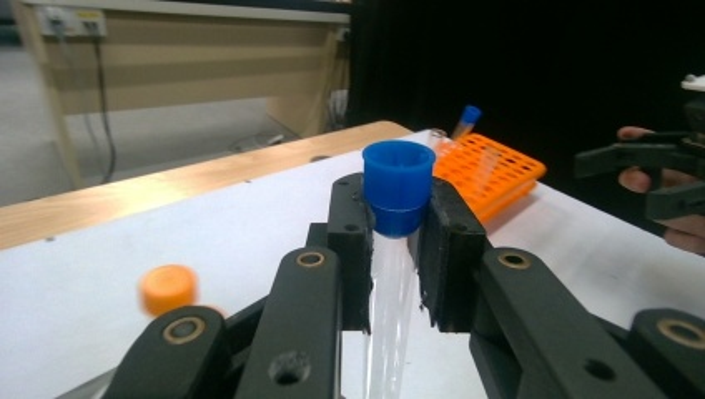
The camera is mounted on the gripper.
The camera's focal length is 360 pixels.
If the blue cap @ (398, 175) and the orange cap @ (167, 285) swapped places, which way would the blue cap @ (398, 175) have to move across the image, right or left?
[1] right
[2] left
[2]
Of the blue cap @ (398, 175) or the orange cap @ (167, 285), which would a left-moving sweep hit last?
[1] the blue cap
[2] the orange cap
[2]
Which would a tape measure from the camera show a smaller reading for, the blue cap @ (398, 175) or the orange cap @ (167, 285)?
[1] the blue cap
[2] the orange cap
[1]
